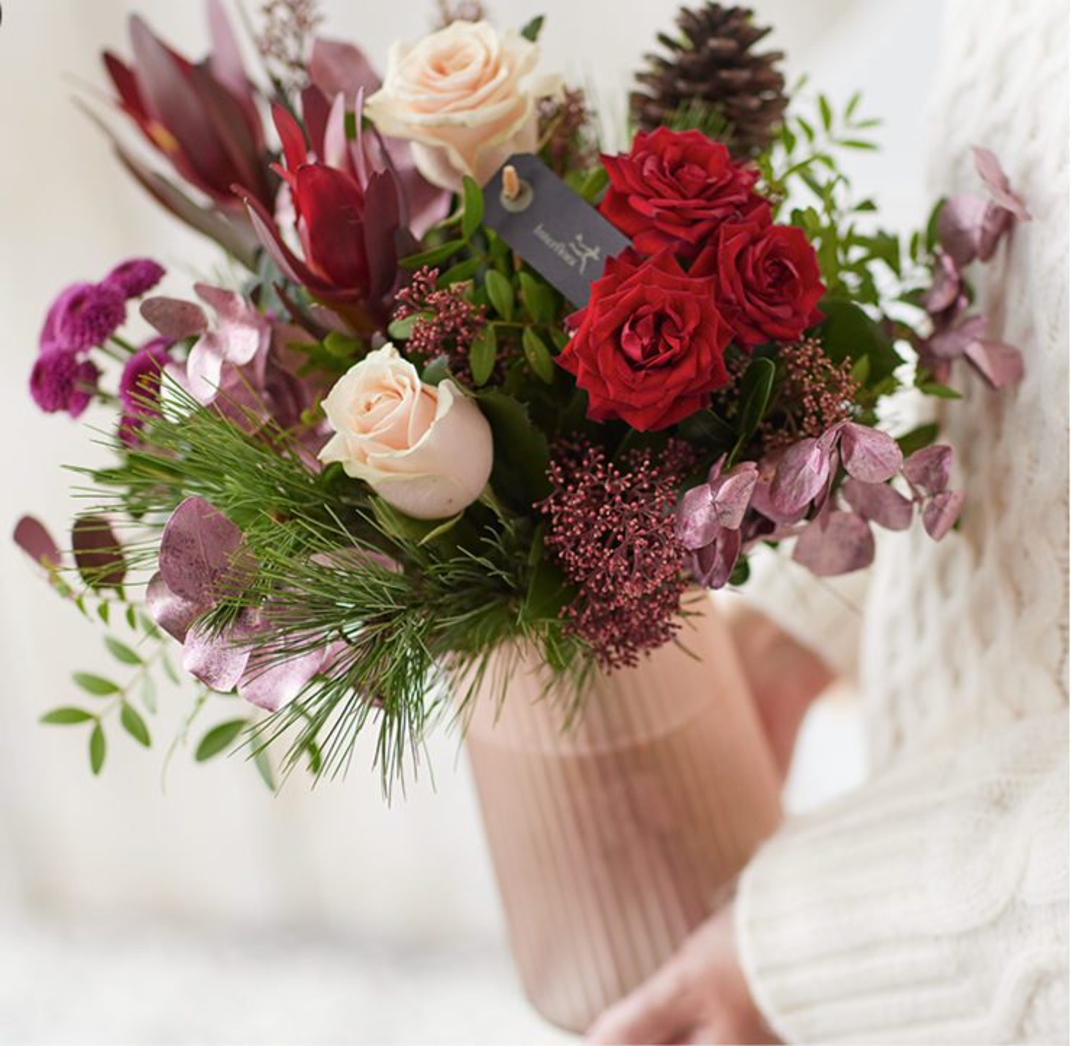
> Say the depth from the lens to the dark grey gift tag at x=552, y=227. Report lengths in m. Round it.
0.62 metres
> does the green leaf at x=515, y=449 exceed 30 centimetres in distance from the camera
Yes
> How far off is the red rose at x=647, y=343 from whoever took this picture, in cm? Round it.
56 centimetres
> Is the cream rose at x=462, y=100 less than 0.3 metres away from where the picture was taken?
No
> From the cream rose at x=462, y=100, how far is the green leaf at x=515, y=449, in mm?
152 millimetres
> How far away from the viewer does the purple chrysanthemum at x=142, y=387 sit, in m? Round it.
0.62 metres
